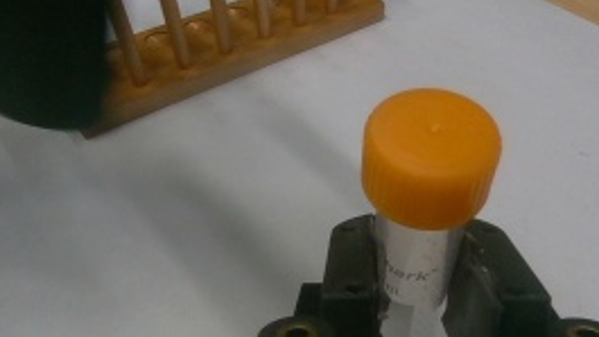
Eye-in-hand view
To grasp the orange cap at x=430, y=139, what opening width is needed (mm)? About 17 mm, judging by the image.
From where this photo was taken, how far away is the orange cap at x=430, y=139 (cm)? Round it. I'd estimate 6 cm.
